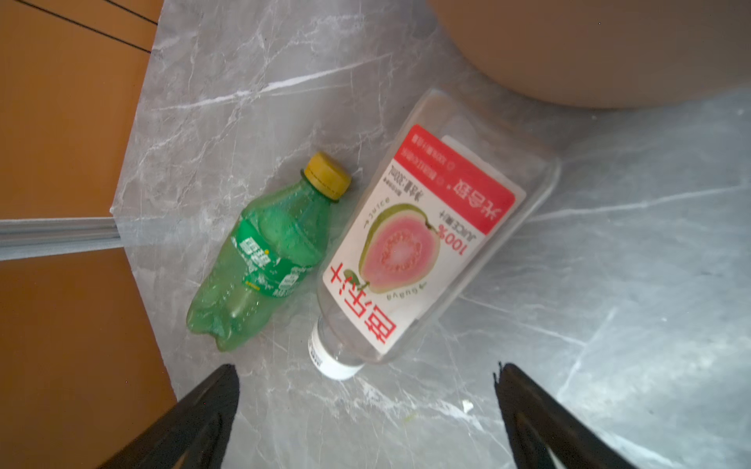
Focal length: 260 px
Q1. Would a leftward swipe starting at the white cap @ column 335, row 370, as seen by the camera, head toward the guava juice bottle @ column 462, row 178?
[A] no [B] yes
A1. A

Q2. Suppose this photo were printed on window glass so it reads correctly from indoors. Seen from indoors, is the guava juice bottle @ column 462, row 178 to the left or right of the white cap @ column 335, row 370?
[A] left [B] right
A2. B

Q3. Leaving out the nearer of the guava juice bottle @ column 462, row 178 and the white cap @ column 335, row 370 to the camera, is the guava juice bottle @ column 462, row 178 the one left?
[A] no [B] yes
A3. A

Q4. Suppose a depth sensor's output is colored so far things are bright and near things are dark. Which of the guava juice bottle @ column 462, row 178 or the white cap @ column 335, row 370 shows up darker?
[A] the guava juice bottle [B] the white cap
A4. A

